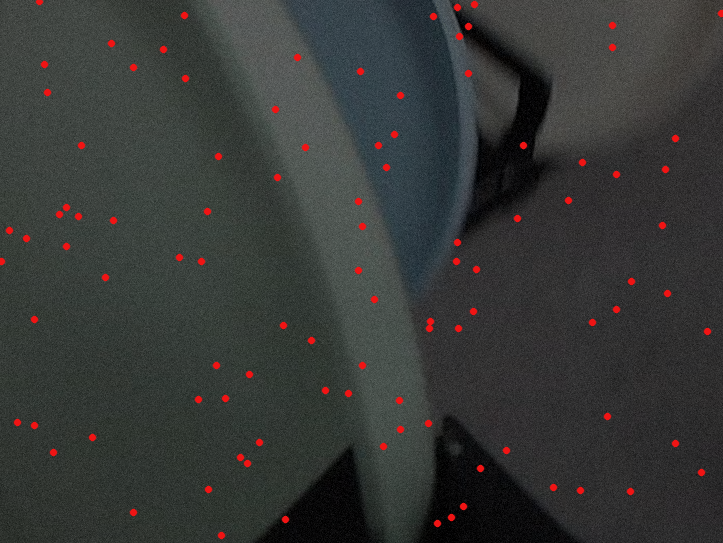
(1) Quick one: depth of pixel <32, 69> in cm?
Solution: Around 16.9cm
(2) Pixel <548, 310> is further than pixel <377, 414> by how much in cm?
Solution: Around 35.9cm
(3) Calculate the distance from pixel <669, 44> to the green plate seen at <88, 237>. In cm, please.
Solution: Around 33.1cm
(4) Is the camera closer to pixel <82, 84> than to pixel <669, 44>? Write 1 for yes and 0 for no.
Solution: 1
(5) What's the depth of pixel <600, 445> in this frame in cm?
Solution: Around 41.9cm
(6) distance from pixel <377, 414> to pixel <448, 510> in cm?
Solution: Around 1.7cm
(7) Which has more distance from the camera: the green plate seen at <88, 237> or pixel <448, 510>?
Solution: The green plate seen at <88, 237>
